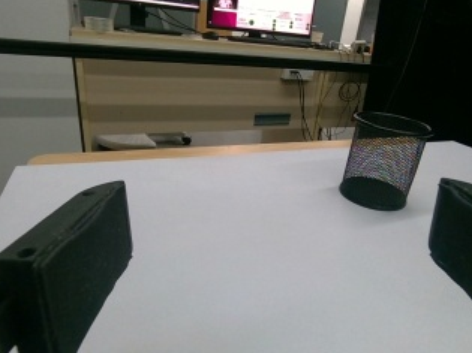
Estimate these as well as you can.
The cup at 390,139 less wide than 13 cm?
Yes.

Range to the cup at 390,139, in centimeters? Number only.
34.9

